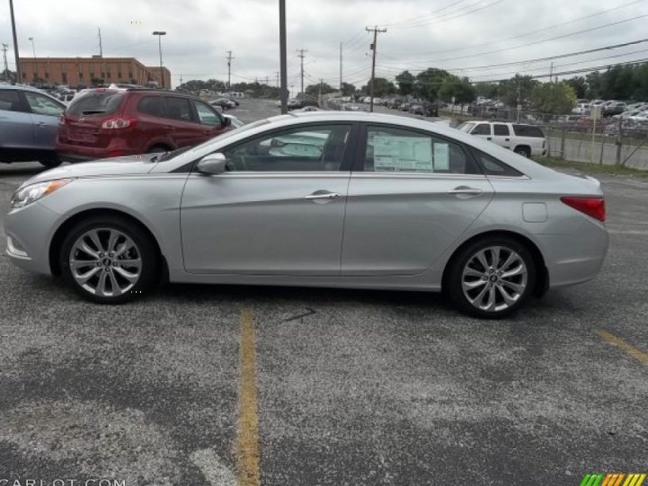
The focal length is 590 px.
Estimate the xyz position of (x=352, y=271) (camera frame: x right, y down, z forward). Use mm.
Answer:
(224, 225, 4622)

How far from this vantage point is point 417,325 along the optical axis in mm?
4533

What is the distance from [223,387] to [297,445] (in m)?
0.70

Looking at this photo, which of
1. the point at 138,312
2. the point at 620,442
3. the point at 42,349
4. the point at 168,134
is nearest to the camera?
the point at 620,442

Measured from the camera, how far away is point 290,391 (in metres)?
3.43

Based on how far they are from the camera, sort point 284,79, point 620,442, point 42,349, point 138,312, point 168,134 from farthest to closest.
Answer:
point 284,79 → point 168,134 → point 138,312 → point 42,349 → point 620,442

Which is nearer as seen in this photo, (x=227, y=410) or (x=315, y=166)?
(x=227, y=410)

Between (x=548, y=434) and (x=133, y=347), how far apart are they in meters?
2.57

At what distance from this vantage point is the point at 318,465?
275cm

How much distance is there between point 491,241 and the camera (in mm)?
4639

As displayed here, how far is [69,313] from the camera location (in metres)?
4.37

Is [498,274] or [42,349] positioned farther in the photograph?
[498,274]

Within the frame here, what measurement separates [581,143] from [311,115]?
96.9 ft

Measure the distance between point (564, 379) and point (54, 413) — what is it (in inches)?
119

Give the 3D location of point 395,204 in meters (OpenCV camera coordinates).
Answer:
(0.55, -0.30, 4.55)

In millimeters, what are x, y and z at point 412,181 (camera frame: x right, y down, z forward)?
(694, -484, 4636)

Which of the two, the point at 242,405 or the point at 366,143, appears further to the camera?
the point at 366,143

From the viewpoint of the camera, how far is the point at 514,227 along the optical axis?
459 centimetres

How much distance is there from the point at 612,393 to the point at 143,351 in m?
2.94

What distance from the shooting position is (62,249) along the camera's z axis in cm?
448

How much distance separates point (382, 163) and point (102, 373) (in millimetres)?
2572

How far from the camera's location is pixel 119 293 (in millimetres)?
4538

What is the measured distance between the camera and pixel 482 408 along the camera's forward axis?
11.0 feet
